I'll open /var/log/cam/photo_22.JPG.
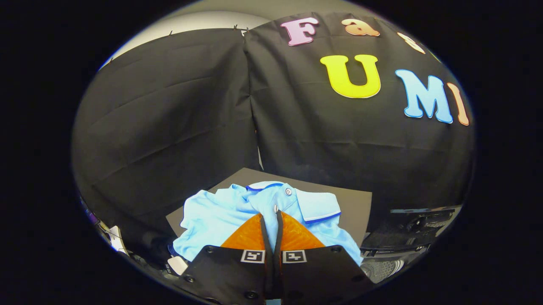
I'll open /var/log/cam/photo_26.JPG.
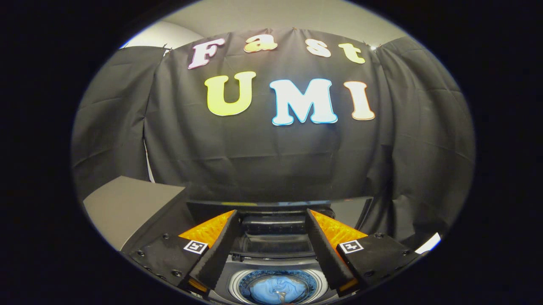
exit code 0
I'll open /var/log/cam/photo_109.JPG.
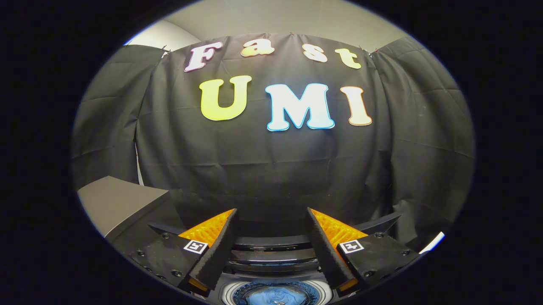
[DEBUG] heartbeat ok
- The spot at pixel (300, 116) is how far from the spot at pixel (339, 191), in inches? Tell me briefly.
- The distance is about 20.9in.
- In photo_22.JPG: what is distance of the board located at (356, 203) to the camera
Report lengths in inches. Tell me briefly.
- Depth: 9.1in.
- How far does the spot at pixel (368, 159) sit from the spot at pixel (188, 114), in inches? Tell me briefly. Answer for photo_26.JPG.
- 45.8in
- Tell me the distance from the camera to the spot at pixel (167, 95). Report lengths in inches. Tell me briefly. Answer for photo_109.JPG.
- 23.5in.
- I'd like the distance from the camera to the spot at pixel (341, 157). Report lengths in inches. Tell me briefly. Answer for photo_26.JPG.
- 29.0in.
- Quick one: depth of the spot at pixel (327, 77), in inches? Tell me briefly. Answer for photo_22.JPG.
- Looks like 23.7in.
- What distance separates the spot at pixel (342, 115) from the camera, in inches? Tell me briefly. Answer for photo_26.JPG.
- The depth is 27.1in.
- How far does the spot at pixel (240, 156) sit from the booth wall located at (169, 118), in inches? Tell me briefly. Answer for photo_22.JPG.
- ~19.7in
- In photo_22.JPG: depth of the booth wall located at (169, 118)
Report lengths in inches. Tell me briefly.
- Maybe 21.0in.
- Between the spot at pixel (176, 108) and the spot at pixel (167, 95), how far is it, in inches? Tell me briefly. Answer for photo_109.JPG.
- roughly 6.1in
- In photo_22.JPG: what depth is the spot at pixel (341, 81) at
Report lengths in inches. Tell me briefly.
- I'd say 22.5in.
